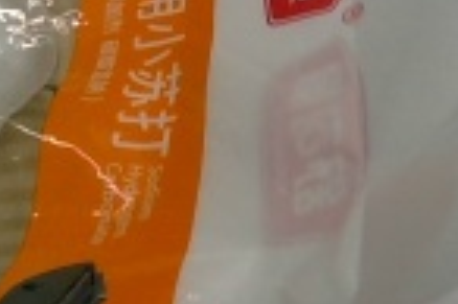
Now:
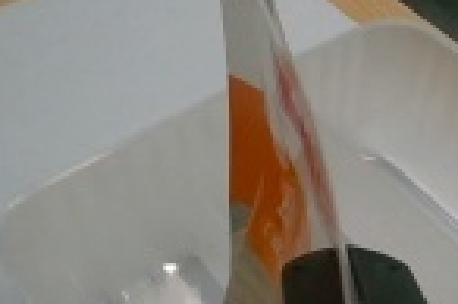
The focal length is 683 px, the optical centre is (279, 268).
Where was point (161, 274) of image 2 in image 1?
out of view
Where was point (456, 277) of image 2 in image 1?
out of view
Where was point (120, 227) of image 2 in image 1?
out of view
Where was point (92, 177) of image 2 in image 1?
out of view
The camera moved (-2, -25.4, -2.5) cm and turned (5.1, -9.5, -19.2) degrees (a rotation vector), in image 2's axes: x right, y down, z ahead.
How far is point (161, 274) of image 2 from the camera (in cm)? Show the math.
In image 1: out of view, so can't triangulate
Estimated depth ≈ 35.8 cm
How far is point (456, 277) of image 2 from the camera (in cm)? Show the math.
In image 1: out of view, so can't triangulate
Estimated depth ≈ 33.8 cm
